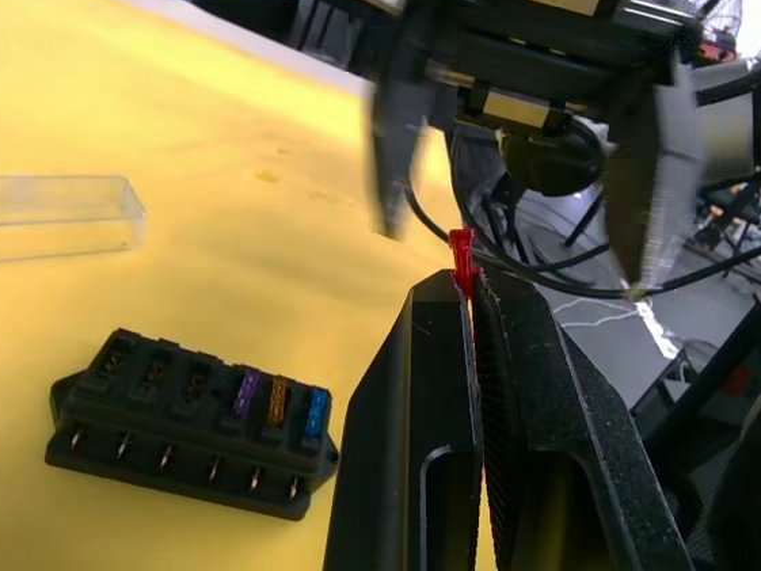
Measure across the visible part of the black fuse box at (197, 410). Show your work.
Real size ≈ 4.8 cm
Edge pixels: (179, 493), (210, 356)
Apparent size = √((210 − 179)² + (493 − 356)²) = 140 px
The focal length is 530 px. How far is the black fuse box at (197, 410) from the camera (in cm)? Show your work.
Distance from the camera = focal length × real size / apparent size = 530 × 4.8 / 140 = 18.2 cm
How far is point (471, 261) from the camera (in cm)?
9.1
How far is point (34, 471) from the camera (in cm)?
17.8
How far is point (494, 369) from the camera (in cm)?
6.9
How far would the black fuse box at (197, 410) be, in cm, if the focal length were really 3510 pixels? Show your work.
Distance from the camera = focal length × real size / apparent size = 3510 × 4.8 / 140 = 120.3 cm
